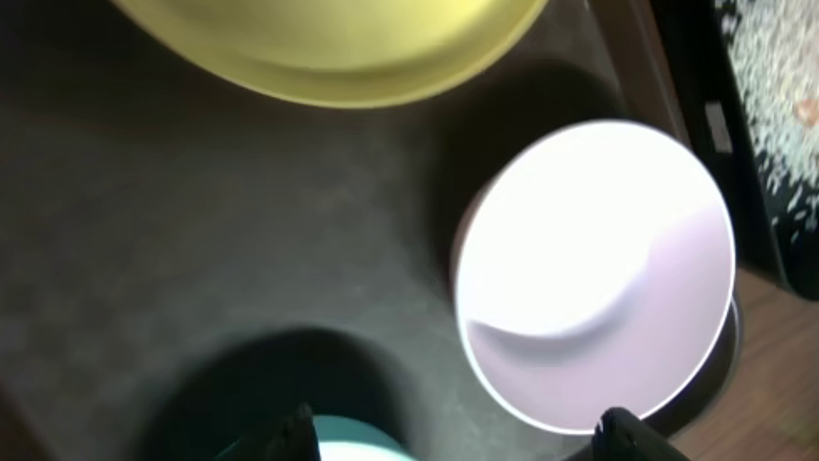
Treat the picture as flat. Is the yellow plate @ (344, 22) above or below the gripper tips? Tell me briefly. In the picture, the yellow plate @ (344, 22) is above the gripper tips.
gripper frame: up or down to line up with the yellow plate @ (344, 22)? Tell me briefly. It's up.
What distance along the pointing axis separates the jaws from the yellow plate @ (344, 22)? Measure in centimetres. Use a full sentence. Projected onto the approach axis, the distance from the fingertips to the yellow plate @ (344, 22) comes to 15.1 cm.
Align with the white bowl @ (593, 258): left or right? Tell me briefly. The white bowl @ (593, 258) is positioned to the gripper's right.
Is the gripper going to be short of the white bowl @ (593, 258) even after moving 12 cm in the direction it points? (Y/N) Y
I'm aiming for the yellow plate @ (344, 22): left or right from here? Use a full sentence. From the hand's current position, the yellow plate @ (344, 22) is to the left.
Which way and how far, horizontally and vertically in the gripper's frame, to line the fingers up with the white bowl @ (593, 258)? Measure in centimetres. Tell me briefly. It's 6.2 cm right and 4.5 cm down.
